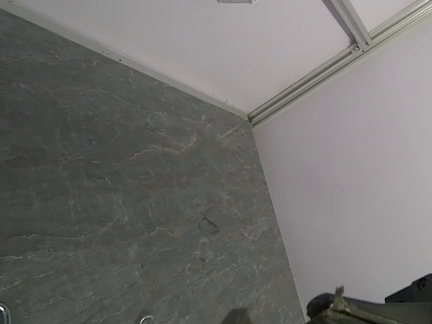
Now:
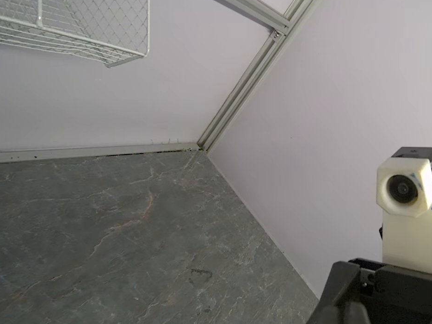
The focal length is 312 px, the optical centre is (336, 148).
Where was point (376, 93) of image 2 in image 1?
[429, 134]
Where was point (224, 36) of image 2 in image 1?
[311, 29]
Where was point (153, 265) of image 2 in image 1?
[174, 195]
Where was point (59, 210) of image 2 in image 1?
[121, 109]
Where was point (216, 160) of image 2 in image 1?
[258, 137]
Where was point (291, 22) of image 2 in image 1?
[372, 42]
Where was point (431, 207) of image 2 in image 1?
moved
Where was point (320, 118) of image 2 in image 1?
[367, 137]
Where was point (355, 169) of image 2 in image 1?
[383, 198]
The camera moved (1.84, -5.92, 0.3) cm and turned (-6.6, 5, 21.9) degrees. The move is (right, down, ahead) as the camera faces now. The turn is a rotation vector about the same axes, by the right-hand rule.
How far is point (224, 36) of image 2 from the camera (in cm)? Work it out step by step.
In image 1: (311, 29)
Lens distortion: small, but non-square pixels can throw off triangulation
Depth by eye ≈ 69.4 cm
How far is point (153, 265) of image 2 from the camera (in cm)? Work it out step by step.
In image 1: (174, 195)
Lens distortion: small, but non-square pixels can throw off triangulation
Depth by eye ≈ 52.4 cm
